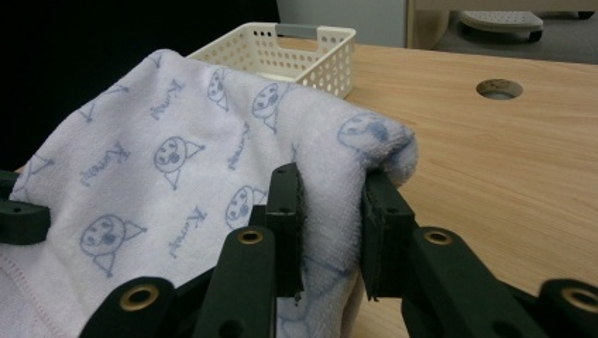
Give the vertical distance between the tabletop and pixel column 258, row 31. About 7.2 centimeters
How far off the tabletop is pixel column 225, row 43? About 7.3 centimeters
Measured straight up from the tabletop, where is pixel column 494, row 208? About 0.0 centimeters
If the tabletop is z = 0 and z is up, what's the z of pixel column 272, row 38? About 6.3 centimeters
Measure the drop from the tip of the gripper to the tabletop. About 14.7 centimeters
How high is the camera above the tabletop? About 22.9 centimeters
